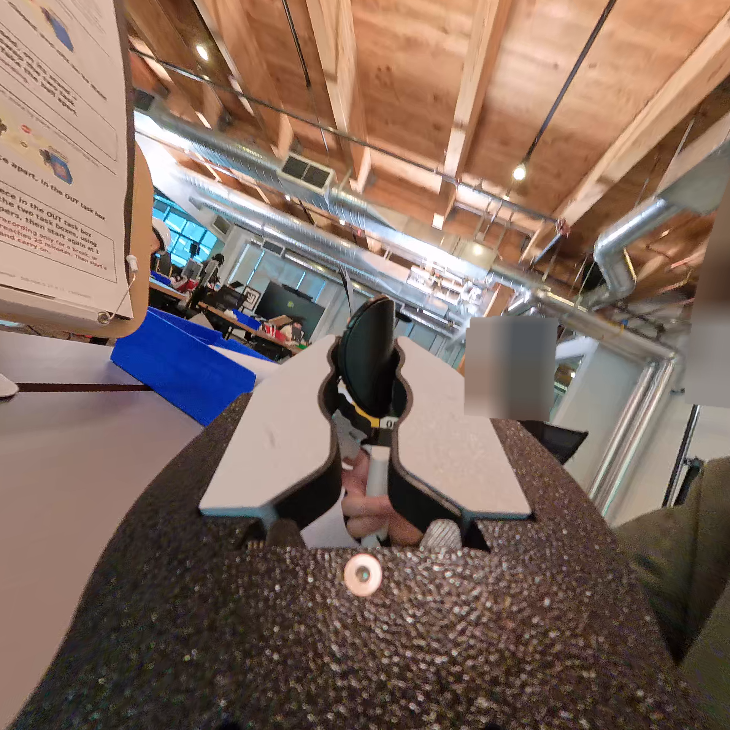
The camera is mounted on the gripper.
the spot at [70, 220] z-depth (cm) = 27.5
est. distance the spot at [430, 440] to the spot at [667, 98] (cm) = 297.8
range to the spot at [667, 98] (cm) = 183.0
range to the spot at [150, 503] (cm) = 6.3
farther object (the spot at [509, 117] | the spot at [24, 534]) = spot at [509, 117]
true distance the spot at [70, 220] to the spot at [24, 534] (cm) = 25.7
